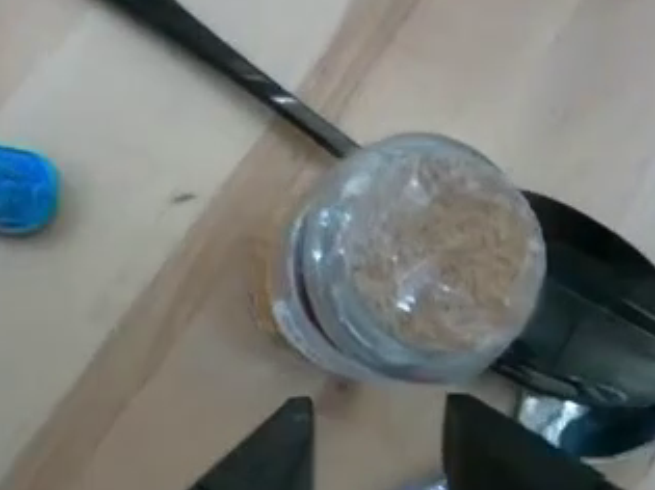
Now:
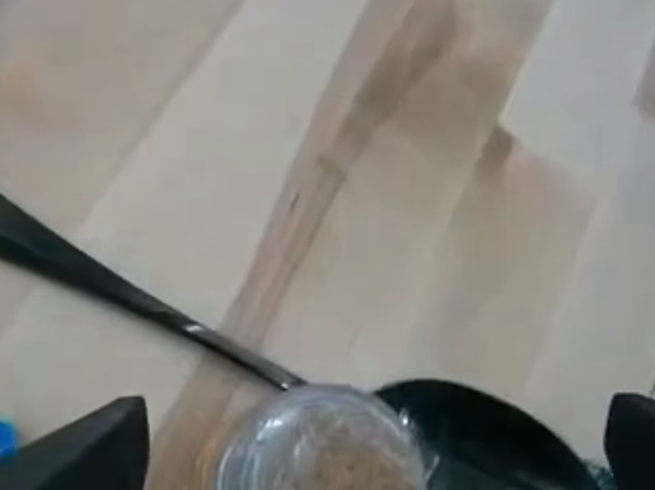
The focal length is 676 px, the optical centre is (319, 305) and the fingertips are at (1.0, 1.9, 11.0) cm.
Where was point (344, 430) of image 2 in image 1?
[460, 180]
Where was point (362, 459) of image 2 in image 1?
[477, 220]
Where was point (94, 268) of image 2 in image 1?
[162, 2]
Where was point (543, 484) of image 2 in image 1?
[653, 316]
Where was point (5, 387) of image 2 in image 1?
[44, 122]
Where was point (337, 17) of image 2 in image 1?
out of view
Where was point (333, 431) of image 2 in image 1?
[448, 178]
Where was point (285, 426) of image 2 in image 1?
[388, 169]
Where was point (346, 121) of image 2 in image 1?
out of view
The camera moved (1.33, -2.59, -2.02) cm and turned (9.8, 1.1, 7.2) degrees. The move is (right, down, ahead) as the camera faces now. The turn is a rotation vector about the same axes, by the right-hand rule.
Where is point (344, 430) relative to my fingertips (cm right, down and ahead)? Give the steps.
In image 1: (460, 180)
Lens distortion: small
With the camera's turn undone = (460, 180) rotated by (-9.8, -1.1, -7.2) degrees = (435, 282)
Parallax in y = 282 - 430 = -148 px
Pixels from centre = 282 - 305 = -23 px
Depth = (focal length * move down - pixels from centre * move ahead) / parallax = (676 * (-2.59) - (-23) * (-2.02)) / (-148) = (-1750.84 - 46.46) / (-148) = -1797.3 / (-148) = 12.1 cm
Right of the camera = (x - centre x) * depth / focal length = (344 - 319) * 12.1 / 676 = 0.4 cm
Down from the camera = (y - centre y) * depth / focal length = (430 - 305) * 12.1 / 676 = 2.2 cm
Offset = (right, down, depth) - fingertips = (0.4, 2.2, 12.1) - (1.0, 1.9, 11.0) = (-0.6, 0.3, 1.1) cm
Between the fingers? maybe
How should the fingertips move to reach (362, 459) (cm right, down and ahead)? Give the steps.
In image 1: (477, 220)
Lens distortion: small
With the camera's turn undone = (477, 220) rotated by (-9.8, -1.1, -7.2) degrees = (457, 318)
Parallax in y = 318 - 459 = -141 px
Pixels from centre = 318 - 305 = 13 px
Depth = (focal length * move down - pixels from centre * move ahead) / parallax = (676 * (-2.59) - 13 * (-2.02)) / (-141) = (-1750.84 - (-26.26)) / (-141) = -1724.58 / (-141) = 12.2 cm
Right of the camera = (x - centre x) * depth / focal length = (362 - 319) * 12.2 / 676 = 0.8 cm
Down from the camera = (y - centre y) * depth / focal length = (459 - 305) * 12.2 / 676 = 2.8 cm
Offset = (right, down, depth) - fingertips = (0.8, 2.8, 12.2) - (1.0, 1.9, 11.0) = (-0.2, 0.9, 1.2) cm
Between the fingers? maybe
